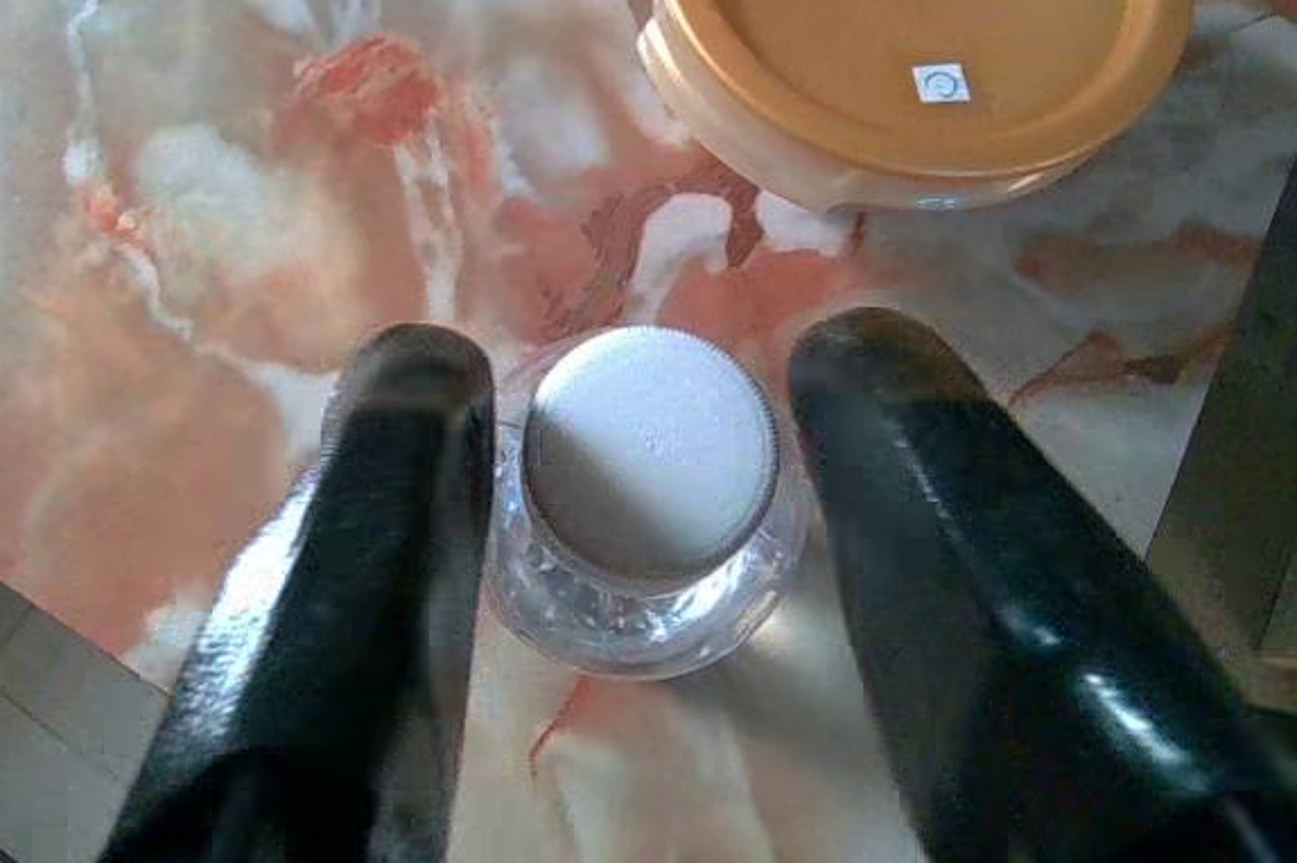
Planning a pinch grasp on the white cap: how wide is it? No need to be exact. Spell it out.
three centimetres
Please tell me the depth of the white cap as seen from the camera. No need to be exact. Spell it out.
ten centimetres
